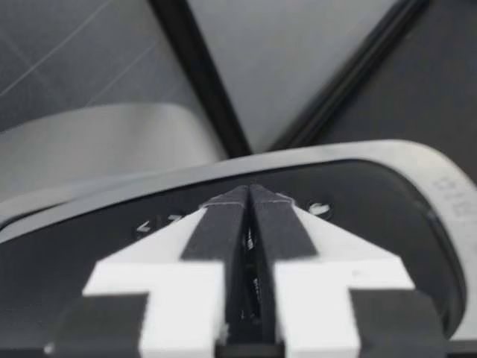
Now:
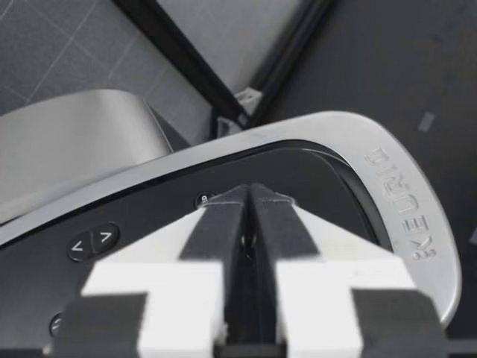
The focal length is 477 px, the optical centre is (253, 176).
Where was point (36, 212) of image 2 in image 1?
[92, 198]
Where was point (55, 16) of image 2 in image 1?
[118, 44]
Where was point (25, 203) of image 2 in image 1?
[79, 191]
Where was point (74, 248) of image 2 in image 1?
[131, 234]
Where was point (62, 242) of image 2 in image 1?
[118, 227]
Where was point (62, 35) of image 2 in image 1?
[119, 63]
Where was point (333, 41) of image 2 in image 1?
[353, 125]
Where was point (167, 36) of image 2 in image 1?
[210, 86]
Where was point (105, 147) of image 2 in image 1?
[165, 152]
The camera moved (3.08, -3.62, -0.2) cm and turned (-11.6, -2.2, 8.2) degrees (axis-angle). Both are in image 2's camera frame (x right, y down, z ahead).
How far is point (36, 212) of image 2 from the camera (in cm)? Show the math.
In image 1: (92, 198)
Lens distortion: small
With the camera's turn undone = (92, 198) rotated by (11.6, 2.2, -8.2) degrees = (109, 123)
Parallax in y = 123 − 212 = -89 px
Pixels from centre = 123 − 176 = -53 px
Depth = (focal length × move down − pixels from centre × move ahead) ÷ parallax = (477 × (-3.62) − (-53) × (-0.2)) ÷ (-89) = (-1726.74 − 10.6) ÷ (-89) = -1737.34 ÷ (-89) = 19.5 cm
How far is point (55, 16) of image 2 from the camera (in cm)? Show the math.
In image 1: (118, 44)
Lens distortion: small
With the camera's turn undone = (118, 44) rotated by (11.6, 2.2, -8.2) degrees = (102, -44)
Parallax in y = -44 − 16 = -60 px
Pixels from centre = -44 − 176 = -220 px
Depth = (focal length × move down − pixels from centre × move ahead) ÷ parallax = (477 × (-3.62) − (-220) × (-0.2)) ÷ (-60) = (-1726.74 − 44) ÷ (-60) = -1770.74 ÷ (-60) = 29.5 cm
